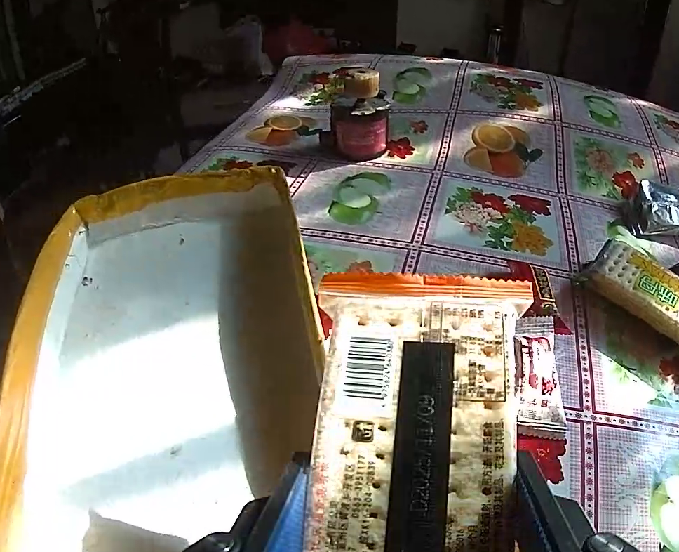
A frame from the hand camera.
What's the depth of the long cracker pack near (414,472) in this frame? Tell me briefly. Roughly 97 mm.
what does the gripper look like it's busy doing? it seems to be moving a packaged snack, maybe into or out of the open box beside it.
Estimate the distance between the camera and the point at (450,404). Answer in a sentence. It's 107 mm away.
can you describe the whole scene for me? a gripper is holding a wrapped pack of crackers over a table covered with a fruit and flower patterned cloth. there's an open, empty box on the left, a few other wrapped snacks on the right and a dark jar or bottle with a pinkish label further back. sunlight falls across the table while the background is very dark.
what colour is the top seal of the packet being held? it's orange.
